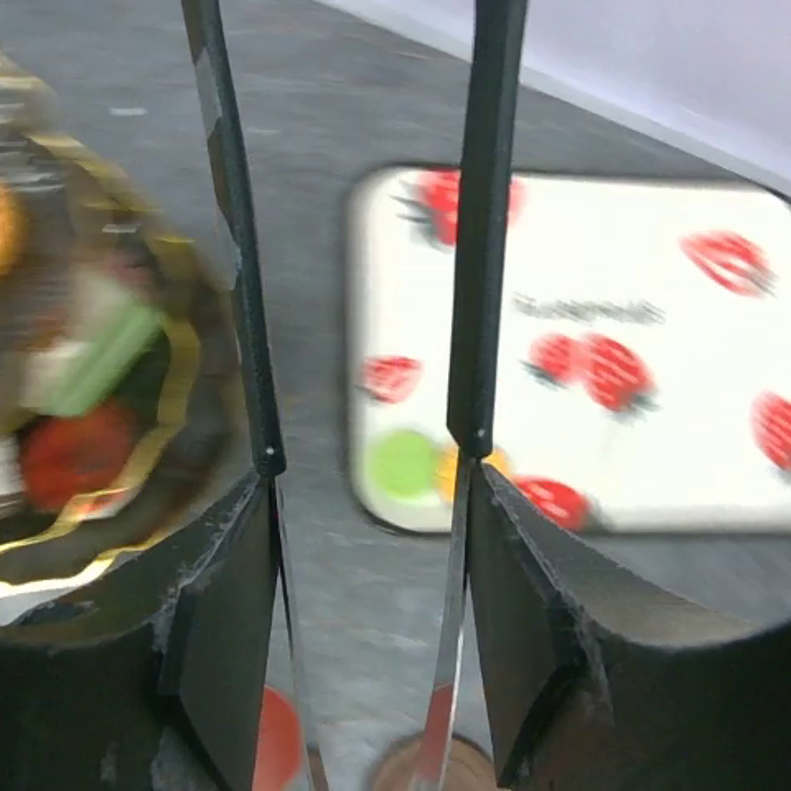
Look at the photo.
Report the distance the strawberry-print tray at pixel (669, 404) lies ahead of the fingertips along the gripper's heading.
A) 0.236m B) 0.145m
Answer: A
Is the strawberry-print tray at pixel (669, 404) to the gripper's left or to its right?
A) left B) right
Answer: B
